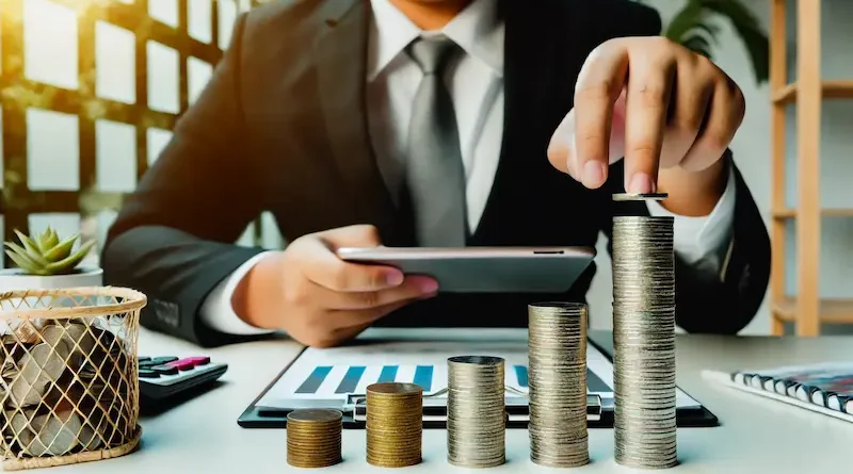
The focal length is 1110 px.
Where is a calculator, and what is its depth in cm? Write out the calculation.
Pixel: (175, 377)
Edges: (140, 383), (227, 368)
Span in the image = sqrt((227 - 140)**2 + (383 - 368)**2) = 88 px
True span ~ 6.6 cm
Depth = focal length * true span / span in the image = 1110 * 6.6 / 88 = 83.2 cm
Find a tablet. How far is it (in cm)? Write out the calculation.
Pixel: (484, 265)
Edges: (339, 257), (584, 270)
Span in the image = sqrt((584 - 339)**2 + (270 - 257)**2) = 245 px
True span ~ 20.5 cm
Depth = focal length * true span / span in the image = 1110 * 20.5 / 245 = 92.9 cm
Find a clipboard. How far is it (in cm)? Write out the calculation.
Pixel: (437, 412)
Edges: (237, 421), (706, 408)
Span in the image = sqrt((706 - 237)**2 + (421 - 408)**2) = 469 px
True span ~ 31.7 cm
Depth = focal length * true span / span in the image = 1110 * 31.7 / 469 = 75.0 cm
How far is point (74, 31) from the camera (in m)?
1.198
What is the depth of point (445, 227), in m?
1.204
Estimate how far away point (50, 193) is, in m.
1.193
